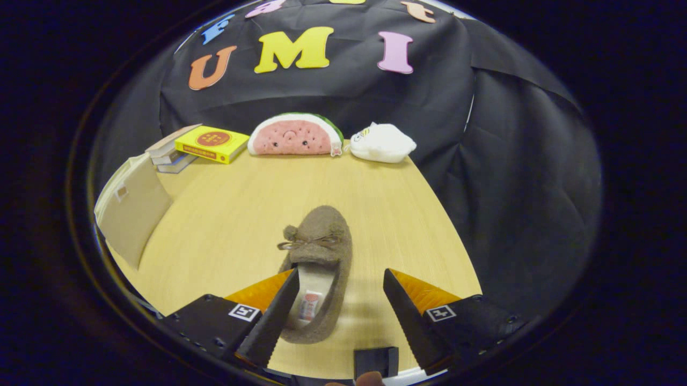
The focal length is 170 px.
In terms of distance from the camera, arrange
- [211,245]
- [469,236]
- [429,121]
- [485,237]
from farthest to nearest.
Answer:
[429,121] > [469,236] > [485,237] > [211,245]

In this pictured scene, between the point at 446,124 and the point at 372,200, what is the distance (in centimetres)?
71.3

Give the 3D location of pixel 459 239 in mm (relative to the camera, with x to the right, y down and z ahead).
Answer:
(228, 103, 291)

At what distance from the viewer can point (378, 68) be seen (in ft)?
1.811

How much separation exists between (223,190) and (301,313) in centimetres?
37.0

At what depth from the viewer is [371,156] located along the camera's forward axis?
1.648 ft

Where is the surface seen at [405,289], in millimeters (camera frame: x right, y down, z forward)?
(42, 79, 104)

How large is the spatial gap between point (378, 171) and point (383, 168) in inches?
1.45

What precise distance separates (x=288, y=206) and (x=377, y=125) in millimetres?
380

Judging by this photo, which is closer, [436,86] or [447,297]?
[447,297]

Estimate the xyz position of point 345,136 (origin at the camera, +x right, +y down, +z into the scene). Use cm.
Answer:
(-1.3, -32.5, 79.0)

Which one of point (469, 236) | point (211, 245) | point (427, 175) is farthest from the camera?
point (427, 175)

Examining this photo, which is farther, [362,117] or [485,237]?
[362,117]

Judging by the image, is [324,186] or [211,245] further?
[324,186]

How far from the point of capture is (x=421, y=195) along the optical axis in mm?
411

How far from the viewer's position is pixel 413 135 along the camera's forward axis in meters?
0.784

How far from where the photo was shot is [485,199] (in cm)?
57.4

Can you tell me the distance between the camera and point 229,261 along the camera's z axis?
0.203 m

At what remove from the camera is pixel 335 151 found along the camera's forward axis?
52.5cm

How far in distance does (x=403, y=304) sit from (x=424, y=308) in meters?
0.018

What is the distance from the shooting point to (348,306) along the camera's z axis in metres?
0.178

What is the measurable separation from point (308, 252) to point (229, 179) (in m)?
0.375

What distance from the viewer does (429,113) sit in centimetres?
69.4
